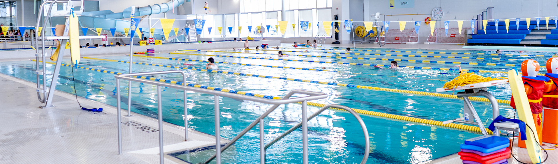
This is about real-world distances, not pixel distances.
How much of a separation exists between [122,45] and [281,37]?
12381mm

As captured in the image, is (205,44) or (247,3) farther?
(247,3)

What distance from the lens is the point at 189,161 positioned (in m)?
3.84

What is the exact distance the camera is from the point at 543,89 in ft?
11.9

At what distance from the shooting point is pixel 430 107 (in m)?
6.67

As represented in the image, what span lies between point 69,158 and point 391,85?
6732 millimetres

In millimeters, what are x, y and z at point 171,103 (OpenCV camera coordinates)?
(-1732, 338, 7629)

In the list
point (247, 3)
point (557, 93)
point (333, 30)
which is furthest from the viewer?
point (247, 3)

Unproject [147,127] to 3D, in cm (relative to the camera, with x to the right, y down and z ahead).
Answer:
(-140, 48, 507)

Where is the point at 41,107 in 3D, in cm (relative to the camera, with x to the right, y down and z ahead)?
(-315, 34, 628)

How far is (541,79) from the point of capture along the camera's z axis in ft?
11.5

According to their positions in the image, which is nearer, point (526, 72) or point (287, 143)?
point (526, 72)

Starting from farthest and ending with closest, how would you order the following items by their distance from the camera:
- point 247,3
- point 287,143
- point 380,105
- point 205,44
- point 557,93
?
point 247,3 > point 205,44 > point 380,105 > point 287,143 > point 557,93

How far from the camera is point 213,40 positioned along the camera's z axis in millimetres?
32724

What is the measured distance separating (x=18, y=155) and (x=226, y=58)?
46.9 ft

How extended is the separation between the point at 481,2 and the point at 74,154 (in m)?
23.1

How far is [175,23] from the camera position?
3470 centimetres

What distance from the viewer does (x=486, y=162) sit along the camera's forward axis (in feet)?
9.74

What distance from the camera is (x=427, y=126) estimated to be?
5363 mm

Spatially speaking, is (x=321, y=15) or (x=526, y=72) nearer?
(x=526, y=72)

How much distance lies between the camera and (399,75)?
11012 mm

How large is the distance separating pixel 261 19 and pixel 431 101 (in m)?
28.3

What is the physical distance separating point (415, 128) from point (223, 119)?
2.41 metres
